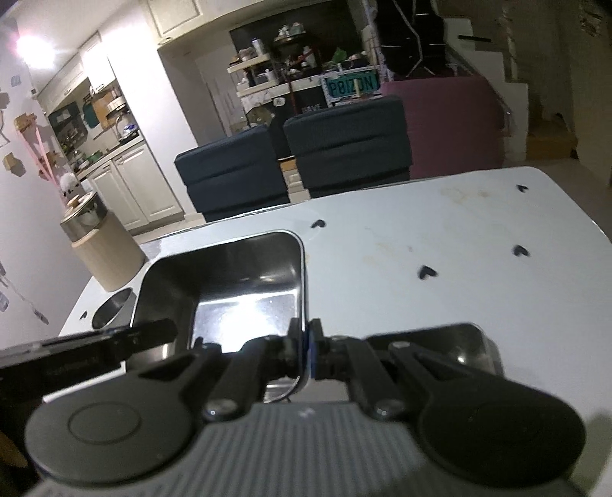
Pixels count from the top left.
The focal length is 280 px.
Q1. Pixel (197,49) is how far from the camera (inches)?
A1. 68.5 in

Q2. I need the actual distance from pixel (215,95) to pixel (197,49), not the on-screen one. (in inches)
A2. 18.5 in

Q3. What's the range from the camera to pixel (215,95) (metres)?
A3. 2.042 m

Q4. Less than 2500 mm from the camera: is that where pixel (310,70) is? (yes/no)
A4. yes

